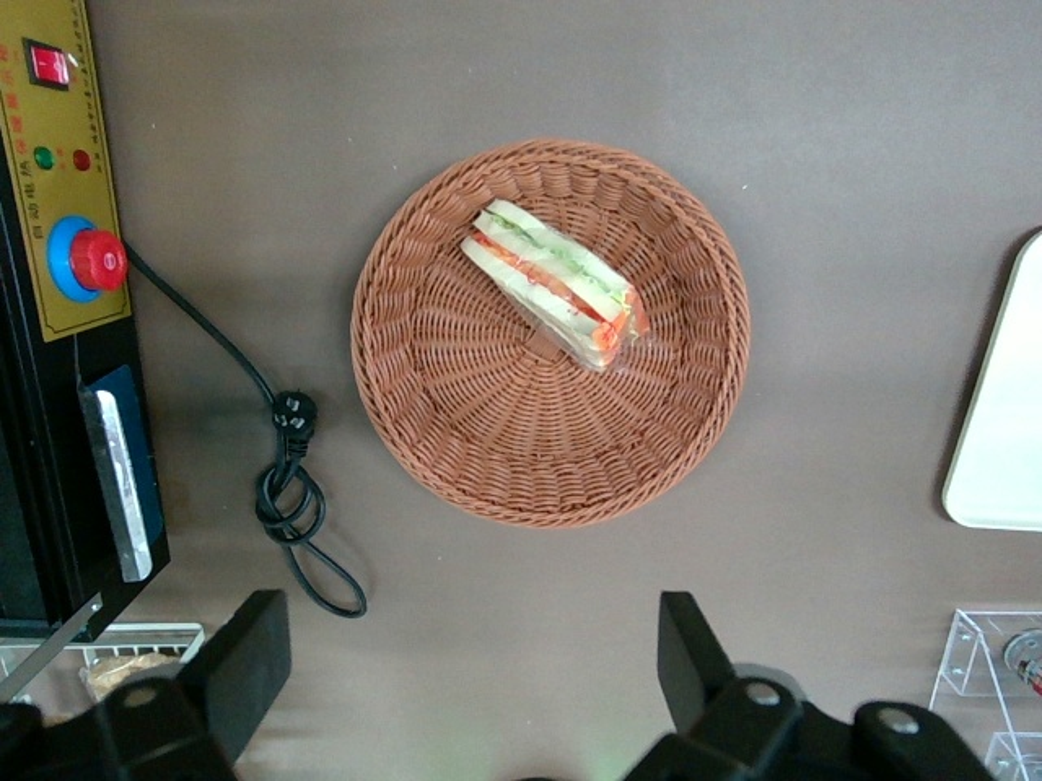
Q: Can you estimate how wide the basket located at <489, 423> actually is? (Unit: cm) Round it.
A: approximately 29 cm
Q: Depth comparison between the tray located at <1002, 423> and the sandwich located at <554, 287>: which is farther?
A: the tray
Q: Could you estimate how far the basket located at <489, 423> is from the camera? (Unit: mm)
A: approximately 527 mm
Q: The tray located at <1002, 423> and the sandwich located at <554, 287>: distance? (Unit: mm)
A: approximately 424 mm
